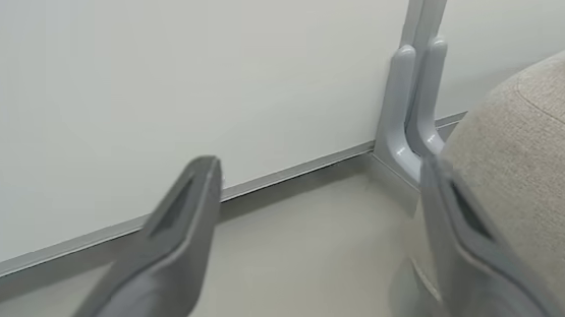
distance camera pixel (25, 178)
A rough figure will do.
=> 49 centimetres.
How far from the camera would you say pixel (269, 196) is? A rough figure will do.
=> 75 centimetres.
If you measured straight from pixel (204, 72) to pixel (25, 178) with a ruler, what would you get? A rough figure will do.
=> 20 centimetres.
Guess how far pixel (544, 126) is from the lens. A rough figure will do.
=> 38 centimetres.
